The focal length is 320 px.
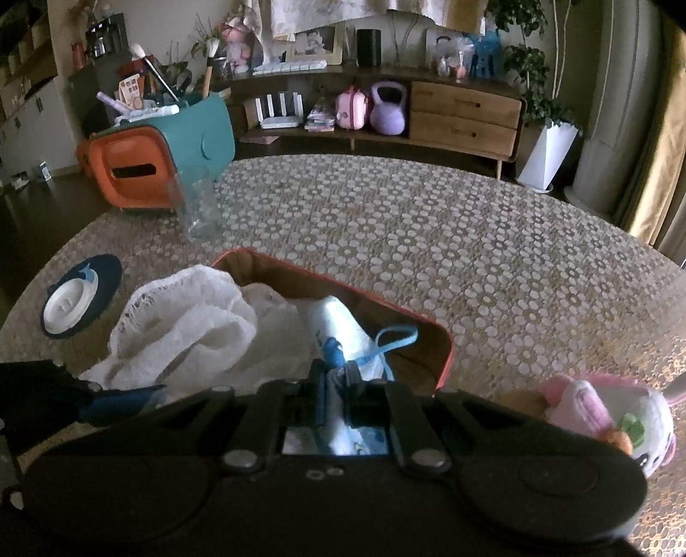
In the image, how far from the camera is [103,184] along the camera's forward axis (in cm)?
37.2

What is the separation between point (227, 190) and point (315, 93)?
1406mm

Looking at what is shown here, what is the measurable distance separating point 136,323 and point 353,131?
1.513 m

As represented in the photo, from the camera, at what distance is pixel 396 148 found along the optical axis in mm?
1509

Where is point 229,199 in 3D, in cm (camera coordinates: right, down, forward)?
(-15.2, -13.1, 42.2)

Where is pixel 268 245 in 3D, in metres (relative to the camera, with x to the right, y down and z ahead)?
(-0.076, -0.051, 0.344)

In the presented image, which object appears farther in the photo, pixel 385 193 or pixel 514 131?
pixel 514 131

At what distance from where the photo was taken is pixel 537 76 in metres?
1.014

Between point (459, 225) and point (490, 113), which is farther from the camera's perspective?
point (490, 113)

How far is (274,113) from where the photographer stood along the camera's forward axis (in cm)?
157.6

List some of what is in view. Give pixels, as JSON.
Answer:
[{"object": "clear plastic bottle", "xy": [200, 210]}]

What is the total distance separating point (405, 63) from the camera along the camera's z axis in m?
1.352

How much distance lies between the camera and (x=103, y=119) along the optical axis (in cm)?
164.2

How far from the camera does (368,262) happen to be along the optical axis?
319mm

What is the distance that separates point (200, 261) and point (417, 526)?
0.345 meters

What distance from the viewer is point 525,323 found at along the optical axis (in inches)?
10.13

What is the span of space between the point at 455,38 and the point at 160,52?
1905mm

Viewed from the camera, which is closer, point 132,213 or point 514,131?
point 132,213
